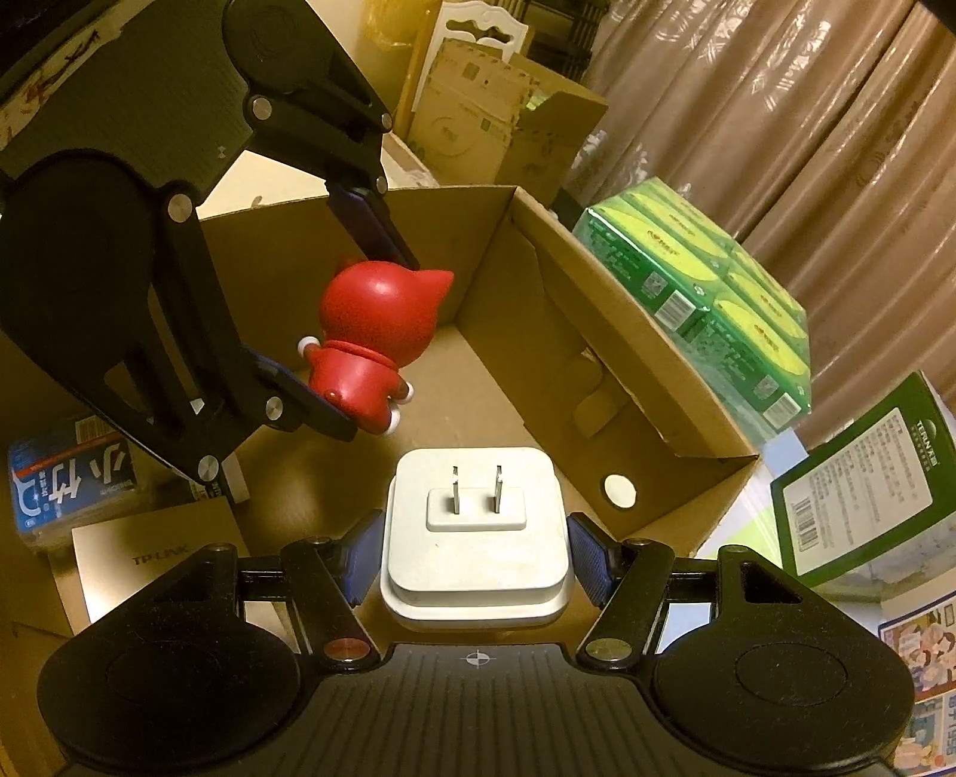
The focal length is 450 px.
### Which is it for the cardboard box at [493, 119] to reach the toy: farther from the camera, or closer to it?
closer

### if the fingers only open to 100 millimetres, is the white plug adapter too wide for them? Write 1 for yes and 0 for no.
0

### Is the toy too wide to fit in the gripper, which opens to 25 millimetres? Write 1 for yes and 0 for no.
1

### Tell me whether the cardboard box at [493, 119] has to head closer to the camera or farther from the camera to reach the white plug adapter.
closer

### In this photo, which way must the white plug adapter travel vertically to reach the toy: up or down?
up

